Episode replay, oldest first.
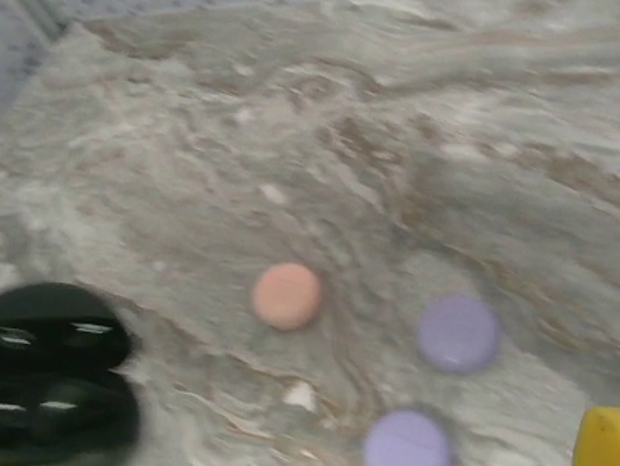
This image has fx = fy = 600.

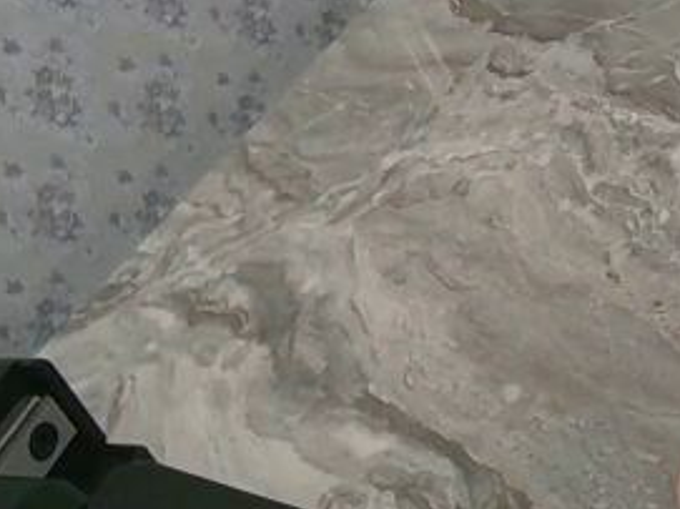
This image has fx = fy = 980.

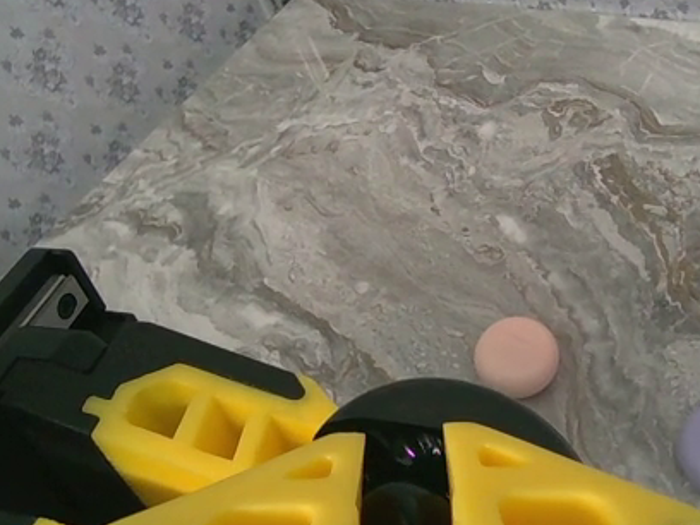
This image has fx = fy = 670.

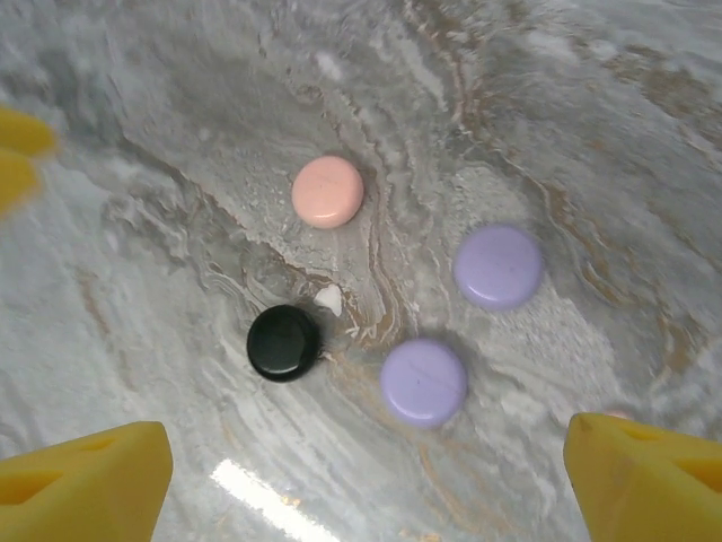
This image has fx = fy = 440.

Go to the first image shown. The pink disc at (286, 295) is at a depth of 42.1 cm.
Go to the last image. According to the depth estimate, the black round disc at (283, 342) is 27.5 cm from the camera.
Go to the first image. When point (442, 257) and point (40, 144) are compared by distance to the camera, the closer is point (442, 257).
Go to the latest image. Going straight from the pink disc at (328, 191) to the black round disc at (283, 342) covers 10.1 cm.
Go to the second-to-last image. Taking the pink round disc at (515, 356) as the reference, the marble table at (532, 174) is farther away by 10.6 cm.
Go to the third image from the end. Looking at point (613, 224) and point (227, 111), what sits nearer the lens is point (613, 224).
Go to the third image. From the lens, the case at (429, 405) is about 11.3 cm away.
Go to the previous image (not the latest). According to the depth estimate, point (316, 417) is 13.2 cm from the camera.
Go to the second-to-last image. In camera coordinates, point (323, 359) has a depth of 46.2 cm.
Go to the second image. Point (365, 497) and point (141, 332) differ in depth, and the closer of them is point (365, 497).
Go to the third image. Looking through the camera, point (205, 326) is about 52.2 cm away.
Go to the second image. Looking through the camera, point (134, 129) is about 80.4 cm away.
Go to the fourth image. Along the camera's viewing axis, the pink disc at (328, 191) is 28.9 cm out.
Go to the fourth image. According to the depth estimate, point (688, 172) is 24.5 cm from the camera.
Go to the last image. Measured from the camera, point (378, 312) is 28.1 cm away.
